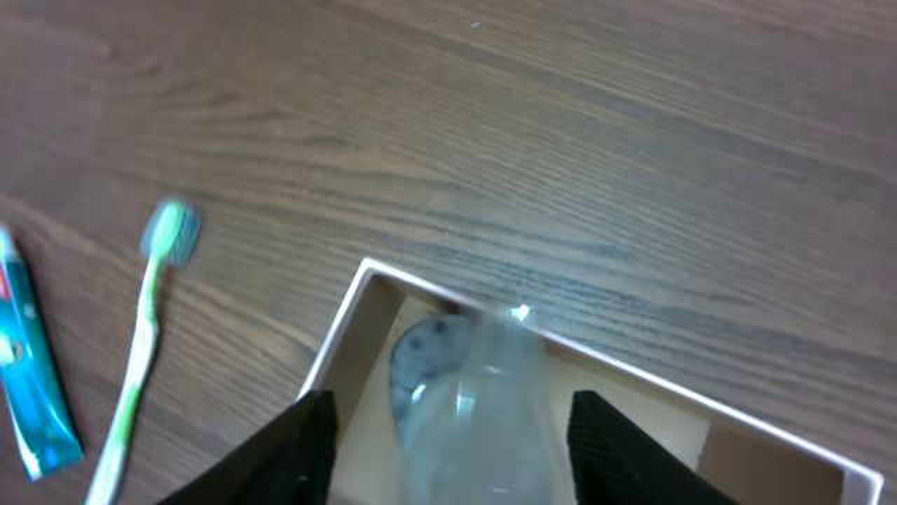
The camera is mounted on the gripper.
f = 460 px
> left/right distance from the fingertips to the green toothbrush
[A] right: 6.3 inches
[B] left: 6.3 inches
B
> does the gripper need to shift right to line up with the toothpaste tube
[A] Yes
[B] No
B
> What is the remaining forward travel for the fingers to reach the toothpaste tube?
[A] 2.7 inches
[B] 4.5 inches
B
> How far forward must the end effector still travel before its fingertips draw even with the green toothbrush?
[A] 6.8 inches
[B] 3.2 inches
A
